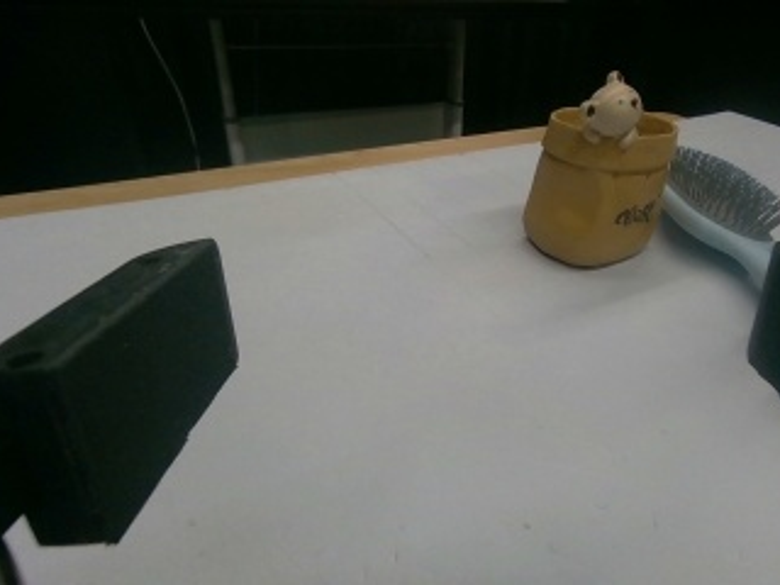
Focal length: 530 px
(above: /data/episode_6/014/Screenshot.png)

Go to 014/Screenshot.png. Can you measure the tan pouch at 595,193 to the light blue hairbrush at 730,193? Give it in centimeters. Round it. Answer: ~11 centimeters.
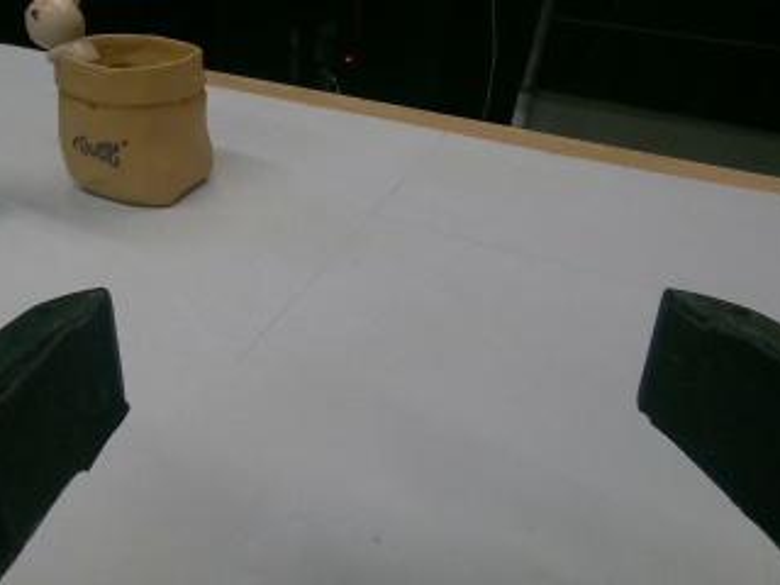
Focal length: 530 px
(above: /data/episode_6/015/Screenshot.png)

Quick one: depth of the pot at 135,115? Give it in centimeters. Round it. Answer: ~27 centimeters.
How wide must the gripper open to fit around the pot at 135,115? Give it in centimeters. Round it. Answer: ~8 centimeters.
